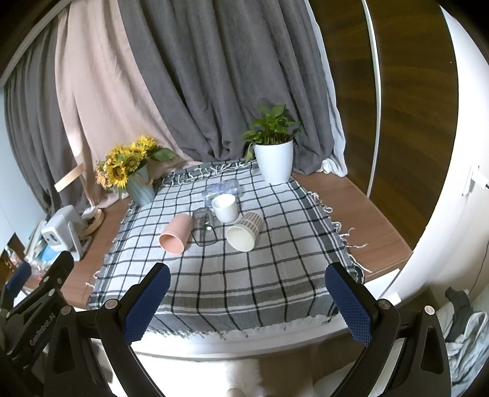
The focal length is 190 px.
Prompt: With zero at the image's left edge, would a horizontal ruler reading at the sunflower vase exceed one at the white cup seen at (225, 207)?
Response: No.

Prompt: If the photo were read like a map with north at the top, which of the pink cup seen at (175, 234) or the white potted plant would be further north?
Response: The white potted plant.

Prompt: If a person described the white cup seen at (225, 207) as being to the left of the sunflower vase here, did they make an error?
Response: Yes.

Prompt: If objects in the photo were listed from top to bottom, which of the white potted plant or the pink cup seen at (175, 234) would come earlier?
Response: The white potted plant.

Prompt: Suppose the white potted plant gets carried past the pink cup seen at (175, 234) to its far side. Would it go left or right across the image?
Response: Left.

